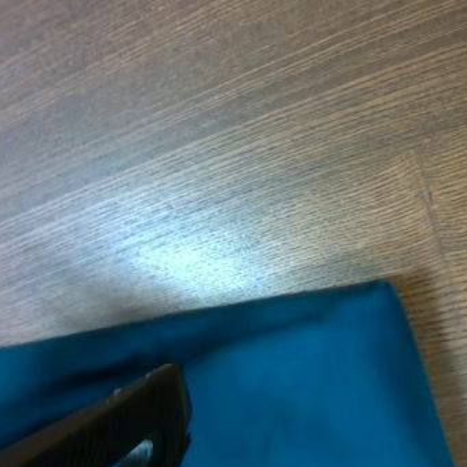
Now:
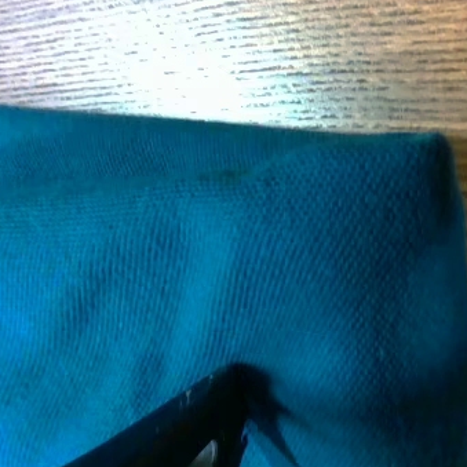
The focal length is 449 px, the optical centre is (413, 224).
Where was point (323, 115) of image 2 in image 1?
[335, 280]
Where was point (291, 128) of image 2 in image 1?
[323, 289]
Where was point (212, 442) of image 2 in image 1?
on the gripper
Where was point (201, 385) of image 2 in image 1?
on the gripper
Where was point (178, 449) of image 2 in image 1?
on the gripper
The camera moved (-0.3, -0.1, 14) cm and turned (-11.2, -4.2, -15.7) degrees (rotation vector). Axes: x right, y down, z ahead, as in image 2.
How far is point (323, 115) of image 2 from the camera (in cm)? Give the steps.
In image 1: (335, 280)
Lens distortion: small
Without the rotation = (335, 280) rotated by (11.2, 4.2, 15.7) degrees = (368, 174)
Shift in y = 174 − 115 = 59 px
Pixels from centre = 174 − 224 = -50 px
Depth = (focal length × move down − pixels from centre × move ahead) ÷ shift = (449 × (-0.1) − (-50) × 14) ÷ 59 = (-44.9 − (-700)) ÷ 59 = 655.1 ÷ 59 = 11.1 cm
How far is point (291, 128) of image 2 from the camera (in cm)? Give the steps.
In image 1: (323, 289)
Lens distortion: small
Without the rotation = (323, 289) rotated by (11.2, 4.2, 15.7) degrees = (355, 180)
Shift in x = 355 − 291 = 64 px
Pixels from centre = 355 − 413 = -58 px
Depth = (focal length × move right − pixels from centre × move ahead) ÷ shift = (449 × (-0.3) − (-58) × 14) ÷ 64 = (-134.7 − (-812)) ÷ 64 = 677.3 ÷ 64 = 10.6 cm
